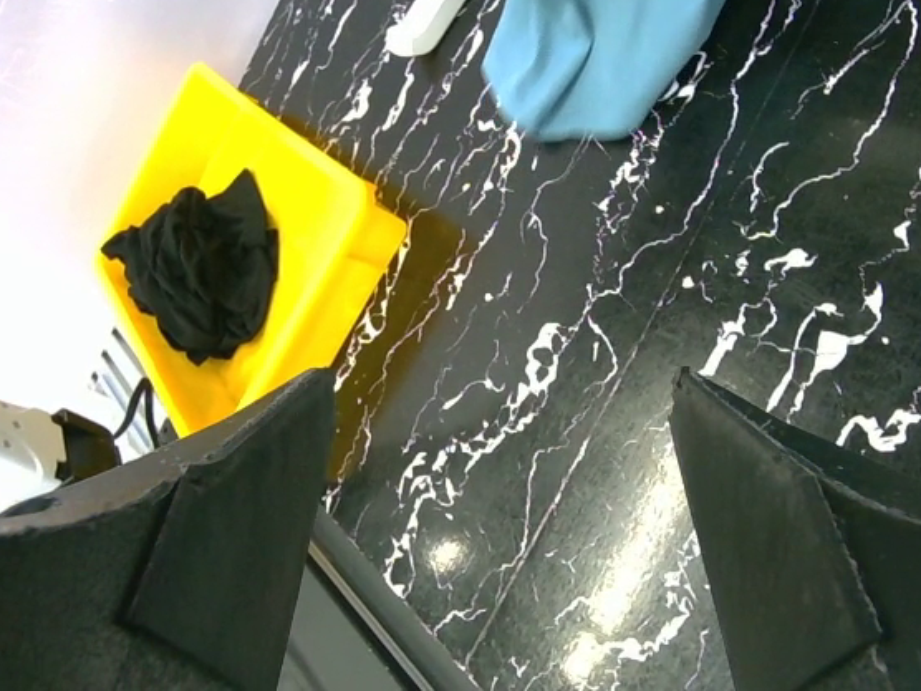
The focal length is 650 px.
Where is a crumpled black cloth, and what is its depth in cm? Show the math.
Pixel: (201, 269)
Edge pixels: (147, 314), (274, 227)
Size in pixels = √((274 - 147)² + (314 - 227)²) = 154 px
Real size ≈ 14.8 cm
Distance = focal length × real size / size in pixels = 650 × 14.8 / 154 = 62.5 cm
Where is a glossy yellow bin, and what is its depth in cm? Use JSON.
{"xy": [342, 227], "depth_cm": 44.3}
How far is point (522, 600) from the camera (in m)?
0.360
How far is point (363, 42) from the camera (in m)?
0.597
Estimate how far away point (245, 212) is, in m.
0.617
